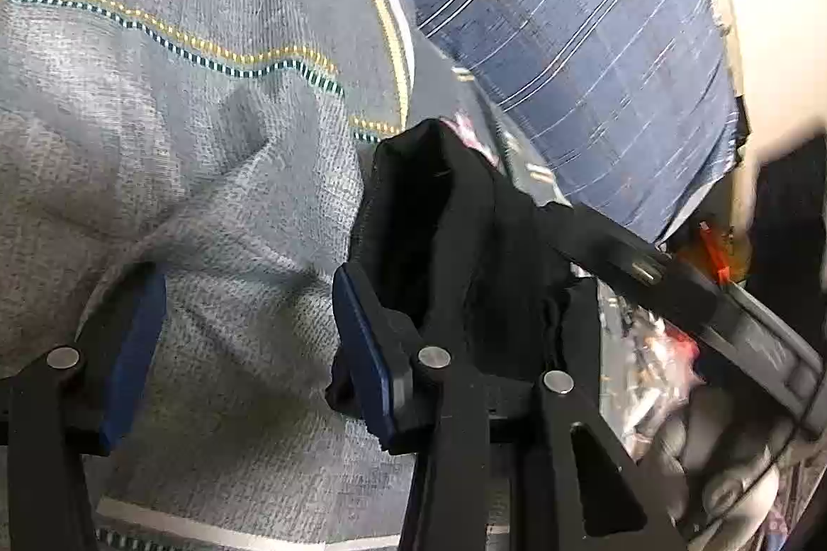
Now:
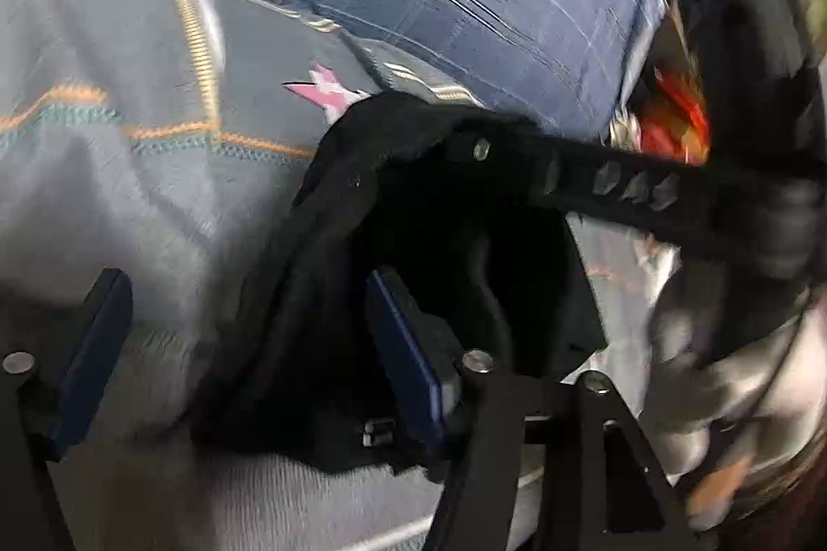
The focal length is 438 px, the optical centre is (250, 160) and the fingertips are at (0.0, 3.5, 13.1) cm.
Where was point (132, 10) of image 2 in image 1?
[338, 0]
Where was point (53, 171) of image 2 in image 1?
[292, 123]
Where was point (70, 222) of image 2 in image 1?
[297, 175]
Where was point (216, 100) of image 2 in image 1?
[406, 113]
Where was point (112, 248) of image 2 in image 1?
[329, 213]
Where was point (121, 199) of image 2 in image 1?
[339, 171]
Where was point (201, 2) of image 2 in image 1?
[399, 18]
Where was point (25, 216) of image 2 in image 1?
[260, 154]
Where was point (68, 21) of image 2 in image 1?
out of view
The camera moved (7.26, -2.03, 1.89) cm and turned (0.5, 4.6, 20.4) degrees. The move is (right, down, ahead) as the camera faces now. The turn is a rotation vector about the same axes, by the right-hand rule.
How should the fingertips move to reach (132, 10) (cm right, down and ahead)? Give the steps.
Match in image 1: (338, 0)
Lens distortion: too large to triangulate
Depth by eye ≈ 26.4 cm
Right of the camera ≈ -7.6 cm
Down from the camera ≈ -9.7 cm
From the fingertips = (right, down, depth) - fingertips = (-7.6, -9.7, 26.4) - (0.0, 3.5, 13.1) = (-7.6, -13.2, 13.3) cm
Would the fingertips close on that exact spot? no
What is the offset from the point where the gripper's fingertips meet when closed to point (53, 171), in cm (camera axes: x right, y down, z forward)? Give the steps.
Match in image 1: (292, 123)
Lens distortion: too large to triangulate
Depth by eye ≈ 15.4 cm
Right of the camera ≈ -7.5 cm
Down from the camera ≈ 0.4 cm
From the fingertips = (right, down, depth) - fingertips = (-7.5, 0.4, 15.4) - (0.0, 3.5, 13.1) = (-7.5, -3.1, 2.3) cm
Would the fingertips close on that exact spot? no
